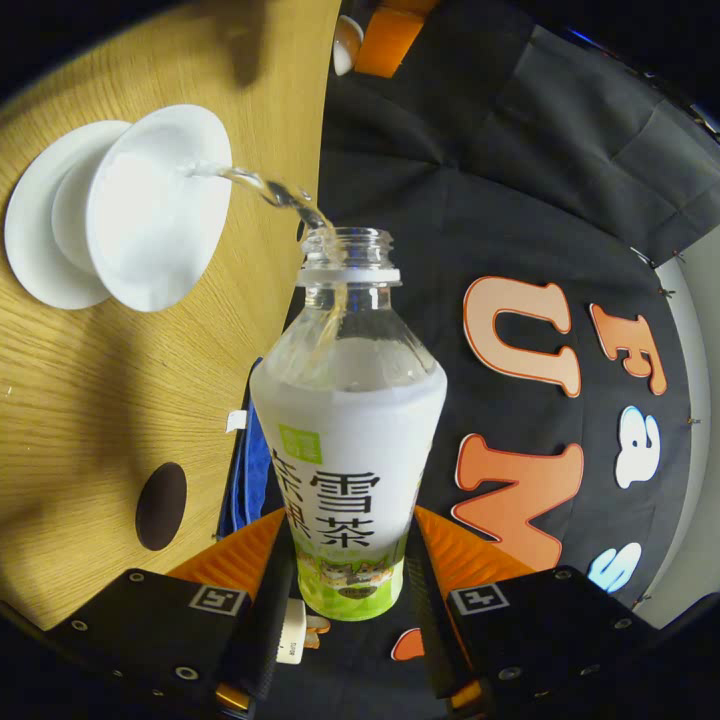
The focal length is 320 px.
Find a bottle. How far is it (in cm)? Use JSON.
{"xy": [350, 378], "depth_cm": 7.8}
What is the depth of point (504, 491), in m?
0.523
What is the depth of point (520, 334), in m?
0.651
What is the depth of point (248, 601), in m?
0.065
